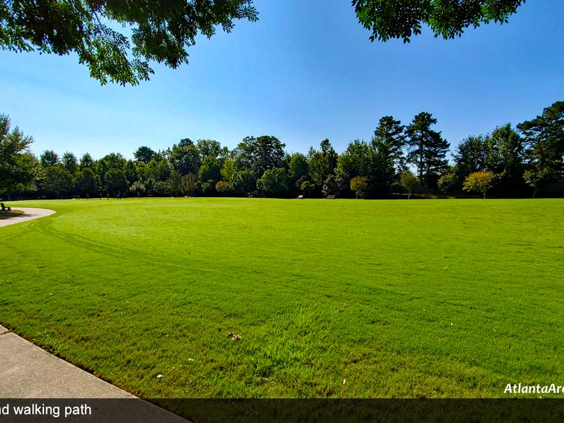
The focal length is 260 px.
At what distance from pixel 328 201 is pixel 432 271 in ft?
95.6

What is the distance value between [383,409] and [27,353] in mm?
4014

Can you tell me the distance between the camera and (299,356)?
10.7ft

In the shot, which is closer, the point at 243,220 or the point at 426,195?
the point at 243,220

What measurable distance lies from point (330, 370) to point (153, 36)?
5120 millimetres

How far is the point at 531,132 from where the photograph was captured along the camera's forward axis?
180ft

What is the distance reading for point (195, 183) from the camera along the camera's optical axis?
252ft

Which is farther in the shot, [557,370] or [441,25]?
[441,25]

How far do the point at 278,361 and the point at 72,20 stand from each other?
5364 millimetres

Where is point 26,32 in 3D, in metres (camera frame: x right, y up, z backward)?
(-3.57, 2.50, -3.48)

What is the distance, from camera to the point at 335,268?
7181 mm

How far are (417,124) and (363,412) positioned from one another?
74.2 meters

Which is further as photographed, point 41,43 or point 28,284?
point 28,284

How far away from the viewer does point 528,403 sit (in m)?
2.64

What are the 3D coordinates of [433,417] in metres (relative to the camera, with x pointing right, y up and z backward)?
(1.33, -1.82, -2.39)

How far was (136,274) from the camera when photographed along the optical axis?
629cm

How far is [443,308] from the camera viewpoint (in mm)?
4761

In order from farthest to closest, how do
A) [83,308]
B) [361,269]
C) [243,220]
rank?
1. [243,220]
2. [361,269]
3. [83,308]

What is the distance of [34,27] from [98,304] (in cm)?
430

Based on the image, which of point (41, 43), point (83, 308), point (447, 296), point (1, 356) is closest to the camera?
point (1, 356)

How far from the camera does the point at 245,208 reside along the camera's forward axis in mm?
26753

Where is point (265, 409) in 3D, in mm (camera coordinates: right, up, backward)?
(-161, -1801, -2384)

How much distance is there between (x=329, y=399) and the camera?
255 cm
